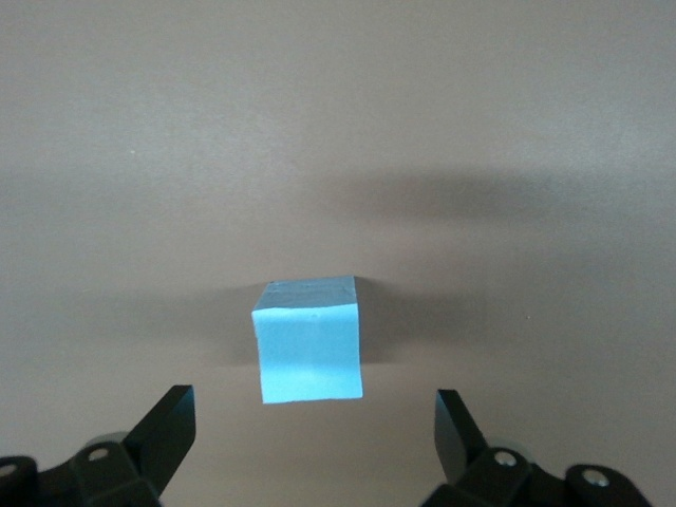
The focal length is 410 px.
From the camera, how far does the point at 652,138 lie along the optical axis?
0.27 m

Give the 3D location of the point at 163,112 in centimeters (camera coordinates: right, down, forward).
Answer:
(-11.7, -9.5, 26.6)

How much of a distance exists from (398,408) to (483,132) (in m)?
0.20

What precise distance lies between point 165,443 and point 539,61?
11.43 inches

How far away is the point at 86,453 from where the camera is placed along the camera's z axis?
0.340 ft

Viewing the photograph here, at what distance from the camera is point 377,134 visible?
0.883 ft

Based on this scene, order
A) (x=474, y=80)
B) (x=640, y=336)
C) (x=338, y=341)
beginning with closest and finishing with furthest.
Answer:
(x=338, y=341) → (x=474, y=80) → (x=640, y=336)

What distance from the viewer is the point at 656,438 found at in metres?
0.31

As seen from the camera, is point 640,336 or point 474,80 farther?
point 640,336

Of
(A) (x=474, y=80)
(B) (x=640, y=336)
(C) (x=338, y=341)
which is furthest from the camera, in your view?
(B) (x=640, y=336)

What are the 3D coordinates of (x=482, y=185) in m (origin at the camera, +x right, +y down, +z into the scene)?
(0.095, -0.049, 0.275)

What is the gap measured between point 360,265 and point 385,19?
15.9 centimetres

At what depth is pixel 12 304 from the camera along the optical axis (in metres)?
0.29

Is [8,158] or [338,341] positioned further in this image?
[8,158]

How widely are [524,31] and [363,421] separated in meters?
0.29

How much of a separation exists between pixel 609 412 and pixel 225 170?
13.09 inches

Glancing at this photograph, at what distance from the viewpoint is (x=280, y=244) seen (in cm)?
28.3

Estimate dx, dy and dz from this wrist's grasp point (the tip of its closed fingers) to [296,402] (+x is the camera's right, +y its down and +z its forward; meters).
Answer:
(-0.023, 0.046, 0.142)

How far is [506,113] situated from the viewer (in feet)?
0.87

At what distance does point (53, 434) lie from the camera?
1.021ft

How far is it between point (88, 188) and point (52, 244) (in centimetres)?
4.9

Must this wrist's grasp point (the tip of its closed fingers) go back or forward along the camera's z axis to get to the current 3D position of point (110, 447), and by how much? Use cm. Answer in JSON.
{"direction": "back", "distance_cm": 5.7}

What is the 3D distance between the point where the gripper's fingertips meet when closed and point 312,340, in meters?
0.07

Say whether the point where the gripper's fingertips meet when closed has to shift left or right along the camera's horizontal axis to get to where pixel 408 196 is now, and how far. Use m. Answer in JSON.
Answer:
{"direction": "right", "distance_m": 0.056}

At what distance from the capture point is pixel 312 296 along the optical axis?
0.25 m

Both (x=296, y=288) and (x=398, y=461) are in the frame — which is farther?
(x=398, y=461)

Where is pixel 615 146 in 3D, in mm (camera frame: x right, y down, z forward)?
(182, -74, 270)
